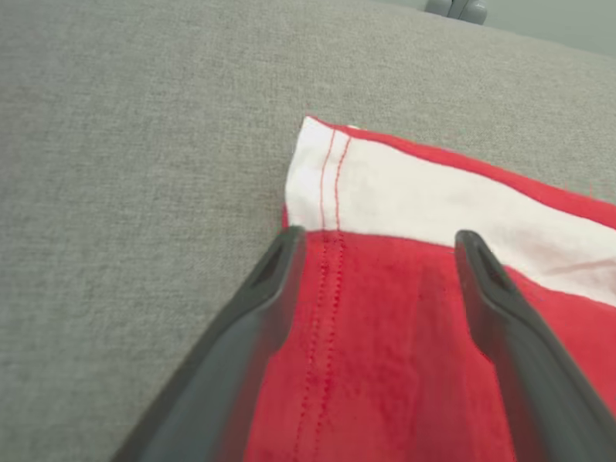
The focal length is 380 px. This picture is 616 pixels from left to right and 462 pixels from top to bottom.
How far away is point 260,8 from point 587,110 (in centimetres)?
22.4

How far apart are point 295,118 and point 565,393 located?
151 millimetres

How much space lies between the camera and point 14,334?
0.118 metres

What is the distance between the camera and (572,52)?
289 millimetres

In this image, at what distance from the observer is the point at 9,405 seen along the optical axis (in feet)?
0.359

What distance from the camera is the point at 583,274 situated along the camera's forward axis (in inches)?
5.25

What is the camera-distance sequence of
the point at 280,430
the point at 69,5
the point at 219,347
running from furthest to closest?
the point at 69,5 > the point at 280,430 > the point at 219,347

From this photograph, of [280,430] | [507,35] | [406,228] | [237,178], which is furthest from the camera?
[507,35]

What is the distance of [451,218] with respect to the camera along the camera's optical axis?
130mm

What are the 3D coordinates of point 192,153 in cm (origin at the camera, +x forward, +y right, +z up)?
(15.8, -4.5, 3.1)

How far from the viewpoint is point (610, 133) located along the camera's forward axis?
218 millimetres

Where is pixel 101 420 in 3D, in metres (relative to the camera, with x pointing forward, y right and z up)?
(0.110, -0.055, -0.051)

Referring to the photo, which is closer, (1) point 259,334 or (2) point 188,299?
(1) point 259,334

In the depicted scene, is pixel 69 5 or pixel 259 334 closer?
pixel 259 334

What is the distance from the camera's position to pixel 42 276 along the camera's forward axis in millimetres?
127

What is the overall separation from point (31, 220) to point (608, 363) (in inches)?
8.08

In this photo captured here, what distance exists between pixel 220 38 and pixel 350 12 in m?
0.096

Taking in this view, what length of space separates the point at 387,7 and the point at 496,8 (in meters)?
0.465

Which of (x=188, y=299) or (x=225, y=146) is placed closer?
(x=188, y=299)

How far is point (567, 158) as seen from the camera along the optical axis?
0.194 m

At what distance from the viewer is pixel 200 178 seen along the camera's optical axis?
0.153 meters

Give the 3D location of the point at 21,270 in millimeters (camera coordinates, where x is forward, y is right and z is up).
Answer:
(127, -87, -12)
